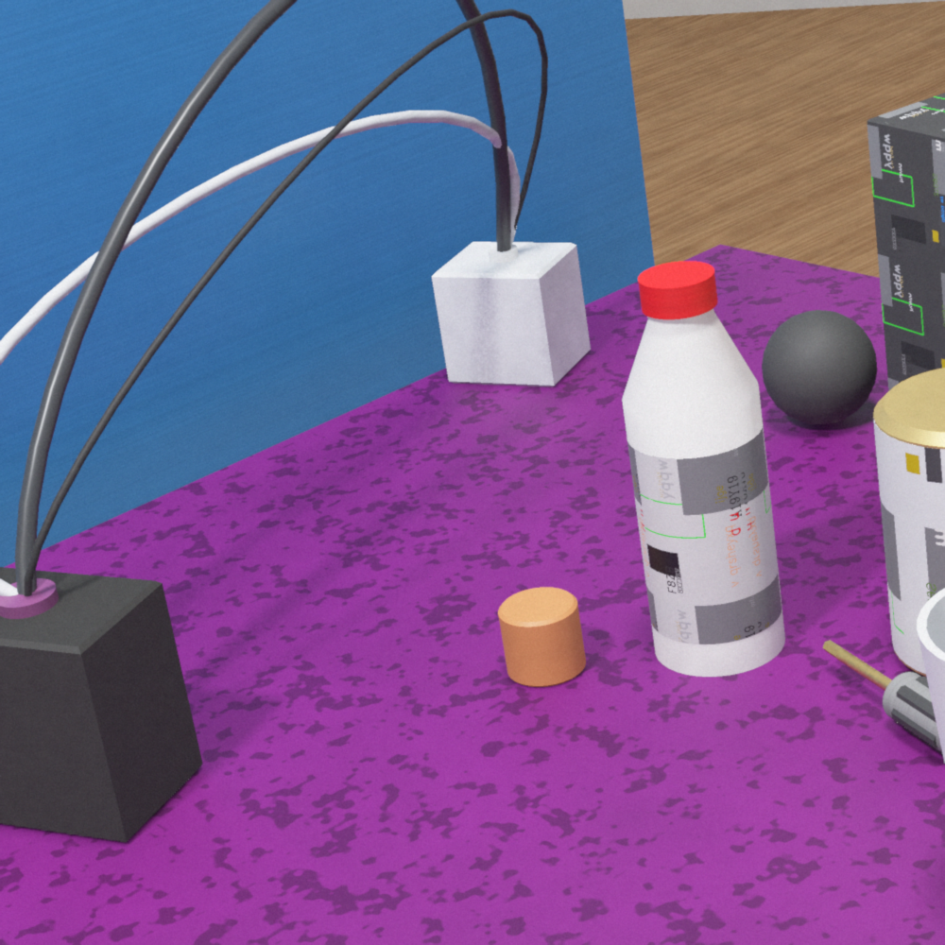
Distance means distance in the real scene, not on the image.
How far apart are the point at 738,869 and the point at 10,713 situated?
0.935 feet

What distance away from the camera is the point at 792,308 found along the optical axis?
1328mm

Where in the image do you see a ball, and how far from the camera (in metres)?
(819, 367), 1.141 metres

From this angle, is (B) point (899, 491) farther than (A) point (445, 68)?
No

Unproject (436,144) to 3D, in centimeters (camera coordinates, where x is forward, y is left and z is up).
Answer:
(137.8, 2.1, 19.2)

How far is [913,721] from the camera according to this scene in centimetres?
88.5

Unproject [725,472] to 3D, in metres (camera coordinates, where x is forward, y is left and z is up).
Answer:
(0.926, -0.099, 0.000)

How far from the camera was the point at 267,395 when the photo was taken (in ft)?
4.395

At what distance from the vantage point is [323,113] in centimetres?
132.1

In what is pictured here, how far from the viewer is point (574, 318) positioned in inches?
50.73

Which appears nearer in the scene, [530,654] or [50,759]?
[50,759]

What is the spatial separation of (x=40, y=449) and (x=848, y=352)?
41.9cm

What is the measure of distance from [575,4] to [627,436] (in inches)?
21.69

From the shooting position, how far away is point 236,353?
1319 millimetres

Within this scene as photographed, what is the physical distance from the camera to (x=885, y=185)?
1.072 meters

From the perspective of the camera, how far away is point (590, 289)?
1485 millimetres

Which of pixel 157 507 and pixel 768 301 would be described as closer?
pixel 157 507

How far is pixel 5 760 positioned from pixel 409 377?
0.535 m

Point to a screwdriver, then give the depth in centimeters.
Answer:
(899, 696), 89.3 centimeters
